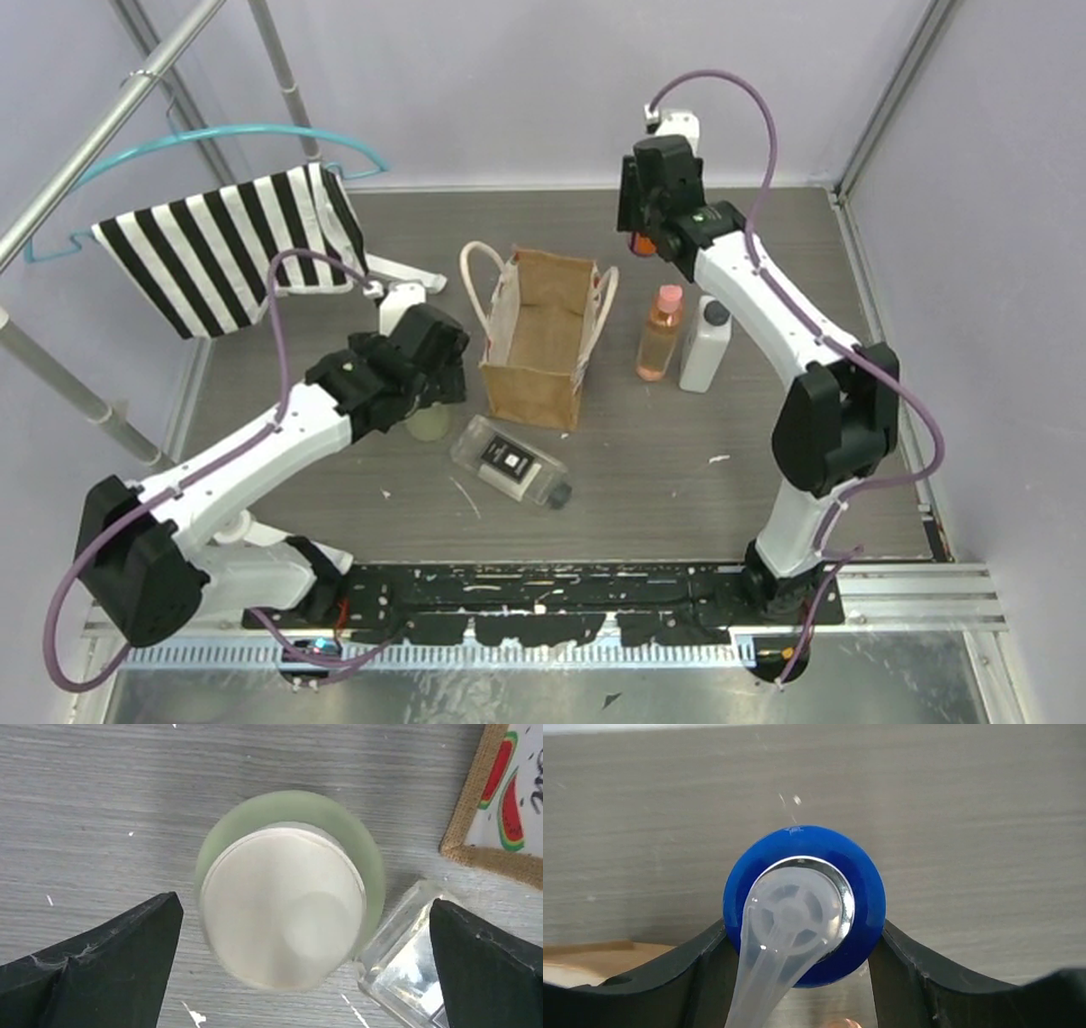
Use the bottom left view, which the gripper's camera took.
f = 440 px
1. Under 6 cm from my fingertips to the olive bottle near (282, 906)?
yes
